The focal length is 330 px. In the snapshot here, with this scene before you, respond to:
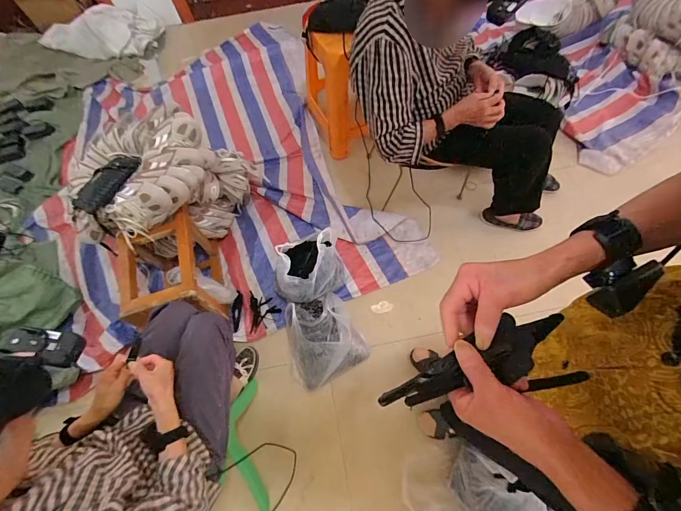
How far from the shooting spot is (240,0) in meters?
2.19

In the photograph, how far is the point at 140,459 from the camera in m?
0.64

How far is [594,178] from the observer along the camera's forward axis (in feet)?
4.69

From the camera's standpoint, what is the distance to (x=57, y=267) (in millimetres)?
1395

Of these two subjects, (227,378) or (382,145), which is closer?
(227,378)

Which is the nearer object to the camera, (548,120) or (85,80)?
(548,120)

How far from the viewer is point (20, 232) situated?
1.44 m

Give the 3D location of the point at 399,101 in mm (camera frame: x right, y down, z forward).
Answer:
(162, -420, 889)

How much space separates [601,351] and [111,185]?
3.964ft

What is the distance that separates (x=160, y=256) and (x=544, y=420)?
1.33m

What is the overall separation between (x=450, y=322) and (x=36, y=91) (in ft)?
8.44

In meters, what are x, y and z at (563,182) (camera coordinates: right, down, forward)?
(0.979, -0.320, 1.429)

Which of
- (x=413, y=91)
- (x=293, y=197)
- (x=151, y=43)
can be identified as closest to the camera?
(x=413, y=91)

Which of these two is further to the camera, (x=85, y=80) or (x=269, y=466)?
(x=85, y=80)

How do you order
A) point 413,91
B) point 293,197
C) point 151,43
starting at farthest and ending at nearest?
point 151,43
point 293,197
point 413,91

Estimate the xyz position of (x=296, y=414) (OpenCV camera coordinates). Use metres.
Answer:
(-0.151, 0.542, 1.112)

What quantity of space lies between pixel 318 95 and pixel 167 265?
1.02 m

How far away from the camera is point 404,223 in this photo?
1.36m

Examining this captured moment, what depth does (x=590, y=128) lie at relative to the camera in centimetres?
151.8

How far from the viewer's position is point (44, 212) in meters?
1.48

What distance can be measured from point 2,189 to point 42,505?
1828 mm

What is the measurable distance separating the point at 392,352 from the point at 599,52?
72.32 inches

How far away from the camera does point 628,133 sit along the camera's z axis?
58.57 inches
